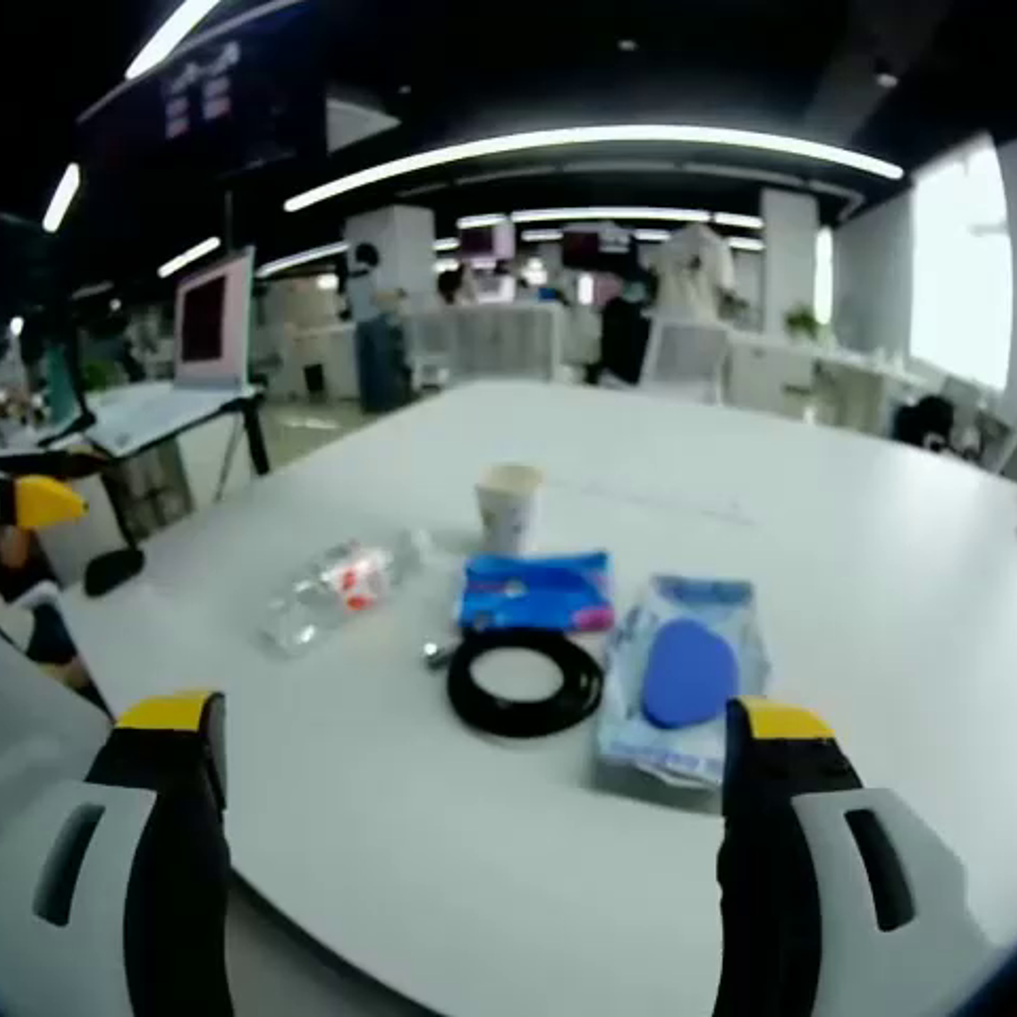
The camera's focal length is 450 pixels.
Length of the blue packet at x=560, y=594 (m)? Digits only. 0.126
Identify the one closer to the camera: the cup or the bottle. bottle
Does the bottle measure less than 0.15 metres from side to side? Yes
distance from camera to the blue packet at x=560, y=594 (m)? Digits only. 0.379
